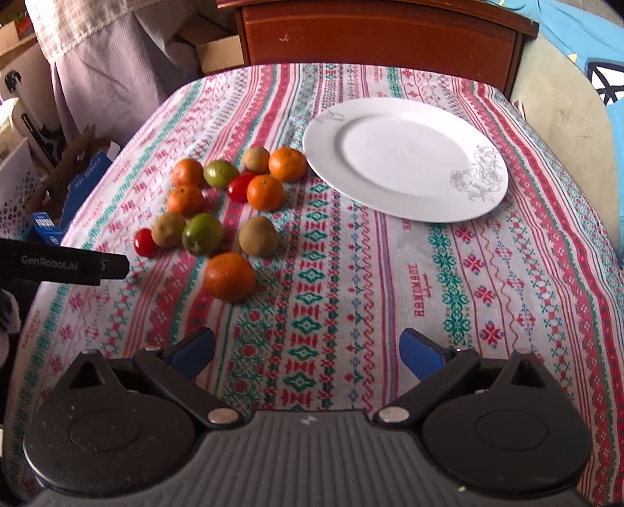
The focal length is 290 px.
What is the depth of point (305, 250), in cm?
20.7
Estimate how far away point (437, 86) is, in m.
0.348
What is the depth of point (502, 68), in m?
0.313
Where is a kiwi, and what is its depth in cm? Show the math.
Pixel: (258, 238)
Opposite edges: (245, 224), (273, 253)
Span in the image = √((273 − 245)² + (253 − 224)²) = 40 px
True span ≈ 2.8 cm
Distance from the camera = focal length × true span / span in the image = 290 × 2.8 / 40 = 20.3 cm
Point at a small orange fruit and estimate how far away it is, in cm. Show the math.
Pixel: (230, 275)
Opposite edges: (229, 252), (229, 302)
Span in the image = 302 − 252 = 50 px
True span ≈ 3.1 cm
Distance from the camera = focal length × true span / span in the image = 290 × 3.1 / 50 = 18.0 cm
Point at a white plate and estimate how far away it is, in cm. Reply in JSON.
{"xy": [406, 159], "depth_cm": 25.5}
